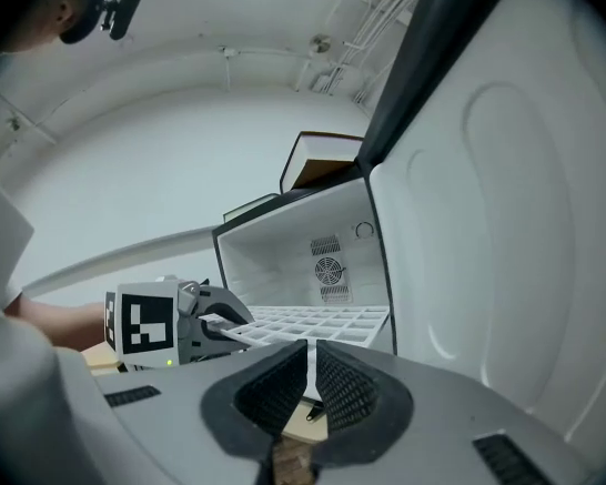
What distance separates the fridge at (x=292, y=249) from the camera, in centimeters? ~53.7 centimeters.
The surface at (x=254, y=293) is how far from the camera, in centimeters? ~44.8 centimeters.
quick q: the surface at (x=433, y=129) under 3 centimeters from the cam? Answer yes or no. No.
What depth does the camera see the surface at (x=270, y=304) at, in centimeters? ~48.5 centimeters.
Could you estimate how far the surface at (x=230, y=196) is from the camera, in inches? ~49.8 inches.
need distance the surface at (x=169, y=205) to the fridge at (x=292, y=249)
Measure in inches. ~47.0 inches.
